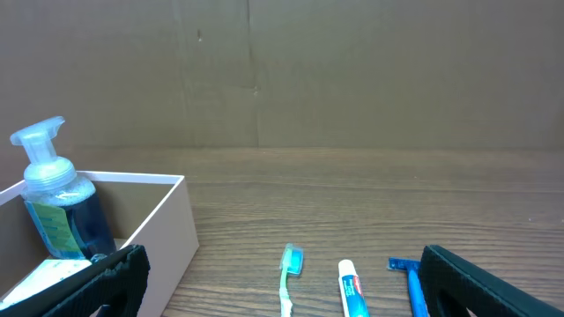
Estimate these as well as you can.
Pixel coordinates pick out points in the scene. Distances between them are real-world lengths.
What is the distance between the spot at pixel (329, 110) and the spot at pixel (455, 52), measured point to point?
About 0.253 meters.

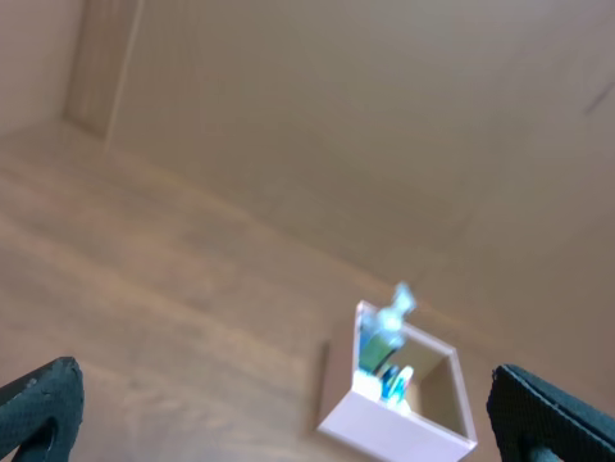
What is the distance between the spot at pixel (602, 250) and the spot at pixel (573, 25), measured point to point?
About 0.491 meters.

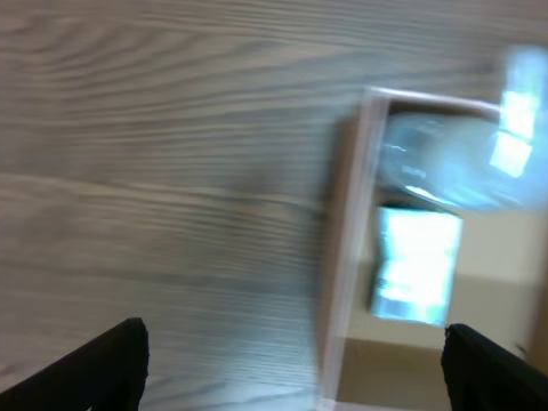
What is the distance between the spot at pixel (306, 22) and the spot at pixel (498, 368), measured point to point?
About 0.278 meters.

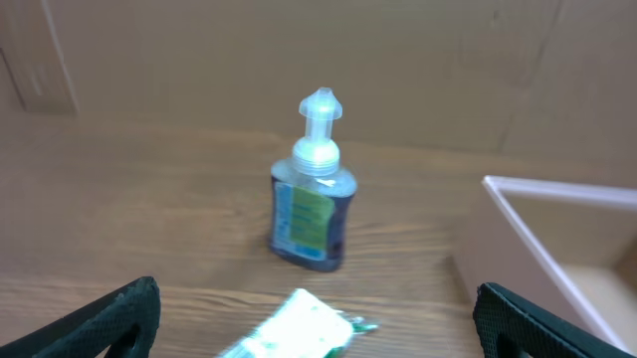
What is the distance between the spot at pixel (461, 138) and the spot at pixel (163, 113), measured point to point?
About 0.564 meters.

